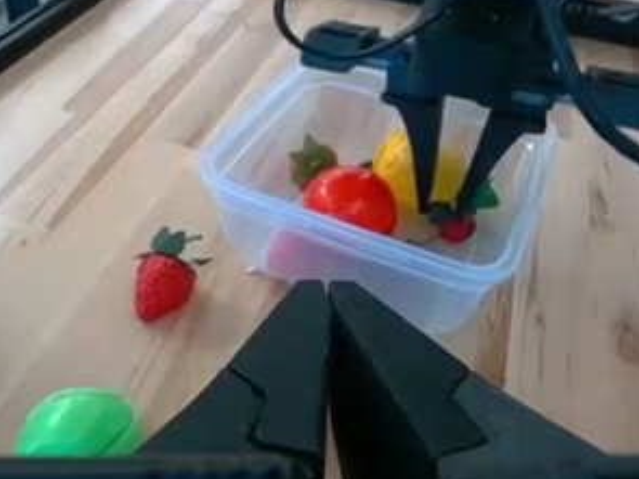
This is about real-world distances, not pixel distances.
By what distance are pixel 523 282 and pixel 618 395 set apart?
83 millimetres

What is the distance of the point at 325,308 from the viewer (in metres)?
0.095

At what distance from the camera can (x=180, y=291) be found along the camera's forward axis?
366mm

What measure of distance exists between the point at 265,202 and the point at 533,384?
0.165m

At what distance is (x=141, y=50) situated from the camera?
59.0 cm

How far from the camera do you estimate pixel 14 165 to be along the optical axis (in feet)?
1.481

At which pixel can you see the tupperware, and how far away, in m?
(395, 276), 0.340 m

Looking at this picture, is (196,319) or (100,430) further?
(196,319)

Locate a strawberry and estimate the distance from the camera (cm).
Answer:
(163, 280), 35.9 cm

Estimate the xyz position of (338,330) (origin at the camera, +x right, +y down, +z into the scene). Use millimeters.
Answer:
(2, 11, 89)

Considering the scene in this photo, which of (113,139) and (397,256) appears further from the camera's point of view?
(113,139)

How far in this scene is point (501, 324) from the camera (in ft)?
1.303

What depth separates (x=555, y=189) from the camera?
501mm

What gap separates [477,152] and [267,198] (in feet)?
0.413

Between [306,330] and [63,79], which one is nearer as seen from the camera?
[306,330]

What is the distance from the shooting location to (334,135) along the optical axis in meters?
0.488

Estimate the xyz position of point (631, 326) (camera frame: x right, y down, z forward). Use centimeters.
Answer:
(17.4, 4.8, 40.8)

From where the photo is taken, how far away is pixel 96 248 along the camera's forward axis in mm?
406

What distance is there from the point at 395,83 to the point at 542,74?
0.074 metres
